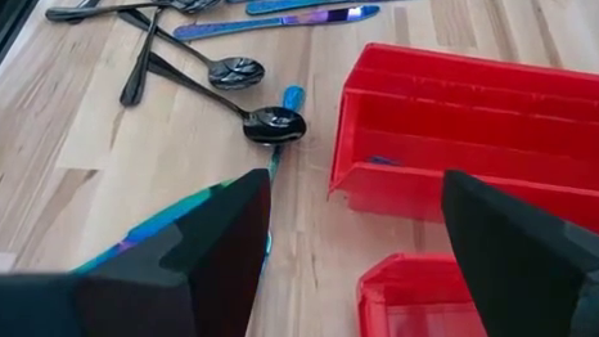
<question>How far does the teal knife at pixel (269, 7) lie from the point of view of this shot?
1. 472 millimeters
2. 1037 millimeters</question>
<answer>1</answer>
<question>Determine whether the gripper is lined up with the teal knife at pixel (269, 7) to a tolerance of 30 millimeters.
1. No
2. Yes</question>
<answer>1</answer>
